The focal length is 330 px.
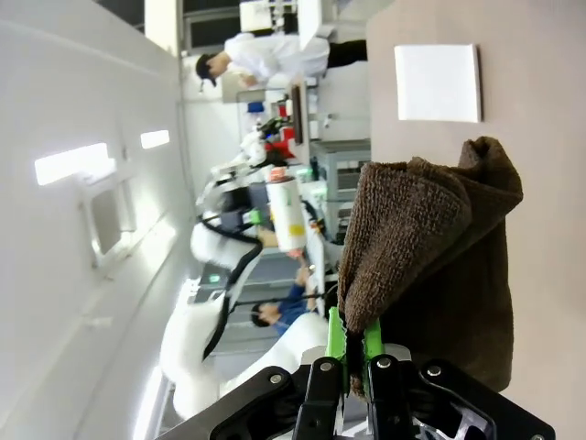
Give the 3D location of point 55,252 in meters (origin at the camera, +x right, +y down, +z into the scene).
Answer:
(-1.544, 0.149, 1.844)

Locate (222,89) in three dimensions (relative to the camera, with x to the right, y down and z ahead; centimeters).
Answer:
(-105.9, -227.8, 503.8)

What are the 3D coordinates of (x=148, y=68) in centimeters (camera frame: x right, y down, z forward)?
(-179.3, -207.6, 370.4)

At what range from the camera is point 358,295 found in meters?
0.12

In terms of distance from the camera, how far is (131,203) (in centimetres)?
317.4

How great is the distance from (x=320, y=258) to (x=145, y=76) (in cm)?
315.7

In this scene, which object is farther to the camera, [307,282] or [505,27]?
[307,282]

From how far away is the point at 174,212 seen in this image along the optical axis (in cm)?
459.0

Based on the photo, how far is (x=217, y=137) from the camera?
209.22 inches

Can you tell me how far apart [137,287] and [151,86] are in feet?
8.39

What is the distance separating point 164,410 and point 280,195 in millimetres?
3337

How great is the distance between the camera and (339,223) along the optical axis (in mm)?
2182

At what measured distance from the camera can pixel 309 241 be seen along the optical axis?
259.8cm

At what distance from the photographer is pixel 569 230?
9.62 inches

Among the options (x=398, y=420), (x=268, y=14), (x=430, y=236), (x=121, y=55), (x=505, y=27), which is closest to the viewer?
(x=398, y=420)

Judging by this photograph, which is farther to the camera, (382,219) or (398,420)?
(382,219)

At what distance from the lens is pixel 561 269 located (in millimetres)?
256

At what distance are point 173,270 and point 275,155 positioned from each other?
2.73m

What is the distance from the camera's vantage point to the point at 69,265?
6.523 feet

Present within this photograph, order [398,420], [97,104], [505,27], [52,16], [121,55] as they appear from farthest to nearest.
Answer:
[121,55], [97,104], [52,16], [505,27], [398,420]

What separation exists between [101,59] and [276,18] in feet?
8.76

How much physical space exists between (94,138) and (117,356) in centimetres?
186.7

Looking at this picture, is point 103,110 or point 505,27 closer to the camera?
point 505,27
